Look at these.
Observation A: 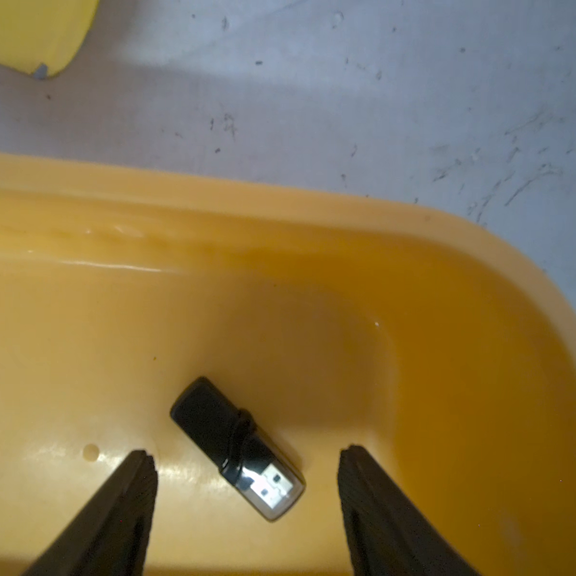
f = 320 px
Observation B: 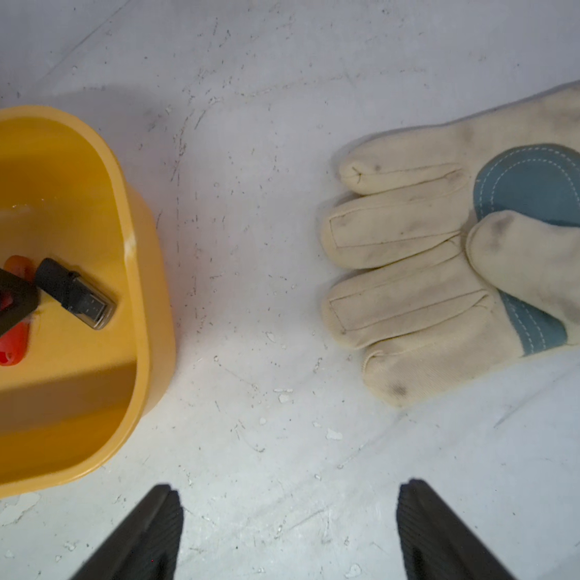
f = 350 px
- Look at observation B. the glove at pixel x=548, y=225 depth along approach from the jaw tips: 13cm.
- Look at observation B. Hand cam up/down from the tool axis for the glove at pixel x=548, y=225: Up.
